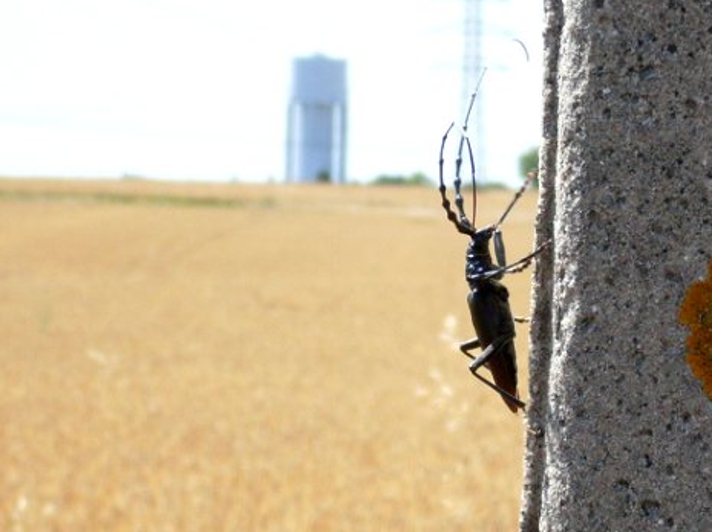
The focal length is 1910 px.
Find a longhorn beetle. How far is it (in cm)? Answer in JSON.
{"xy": [483, 272], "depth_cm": 31.4}
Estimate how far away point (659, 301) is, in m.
0.237
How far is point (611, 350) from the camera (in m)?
0.238
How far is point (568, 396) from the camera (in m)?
0.240
